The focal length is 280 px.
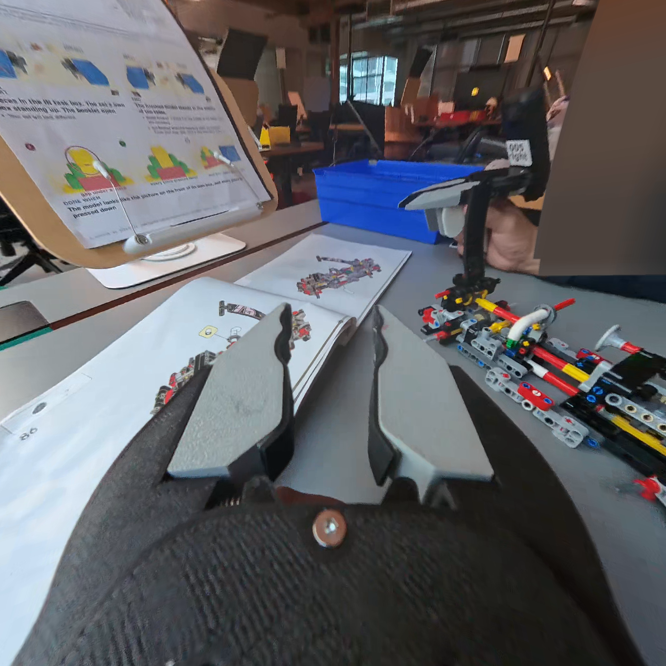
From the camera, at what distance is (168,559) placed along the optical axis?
4.6cm

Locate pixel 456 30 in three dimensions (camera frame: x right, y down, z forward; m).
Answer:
(2.186, -5.344, 4.940)

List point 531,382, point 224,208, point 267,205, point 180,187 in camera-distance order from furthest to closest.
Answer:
point 267,205 → point 224,208 → point 180,187 → point 531,382

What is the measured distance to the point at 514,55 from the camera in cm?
487.1

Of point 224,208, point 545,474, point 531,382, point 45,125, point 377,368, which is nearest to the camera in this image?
point 545,474

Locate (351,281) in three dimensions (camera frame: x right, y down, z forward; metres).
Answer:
(0.026, -0.071, 0.387)

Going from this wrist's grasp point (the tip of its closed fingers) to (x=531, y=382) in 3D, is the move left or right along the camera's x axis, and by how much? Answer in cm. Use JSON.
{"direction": "right", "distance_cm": 17.2}

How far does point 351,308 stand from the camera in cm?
32.9

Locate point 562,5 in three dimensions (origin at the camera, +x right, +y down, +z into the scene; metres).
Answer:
(3.692, -5.264, 4.490)

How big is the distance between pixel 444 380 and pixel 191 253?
507mm

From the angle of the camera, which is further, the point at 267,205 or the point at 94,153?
the point at 267,205

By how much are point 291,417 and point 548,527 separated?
6.1 cm

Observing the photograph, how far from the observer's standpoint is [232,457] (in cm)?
6.5

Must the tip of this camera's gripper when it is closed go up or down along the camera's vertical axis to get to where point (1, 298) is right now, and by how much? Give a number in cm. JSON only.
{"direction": "up", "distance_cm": 3.1}

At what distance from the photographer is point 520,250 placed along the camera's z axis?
1.241ft

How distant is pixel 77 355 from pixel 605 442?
446 mm

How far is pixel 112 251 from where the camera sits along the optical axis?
312 mm

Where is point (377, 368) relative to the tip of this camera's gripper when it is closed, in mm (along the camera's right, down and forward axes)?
(17, 28, -48)

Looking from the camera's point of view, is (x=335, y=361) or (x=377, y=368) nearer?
(x=377, y=368)

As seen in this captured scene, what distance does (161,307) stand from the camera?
0.292 metres

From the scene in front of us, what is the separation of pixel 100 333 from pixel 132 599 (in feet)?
1.141

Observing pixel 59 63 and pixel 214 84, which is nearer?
pixel 59 63

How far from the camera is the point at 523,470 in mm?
63

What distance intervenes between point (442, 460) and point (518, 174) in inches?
16.59

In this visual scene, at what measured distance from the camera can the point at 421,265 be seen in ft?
1.439

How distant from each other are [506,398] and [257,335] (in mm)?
215

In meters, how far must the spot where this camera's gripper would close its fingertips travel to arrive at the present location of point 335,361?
0.121
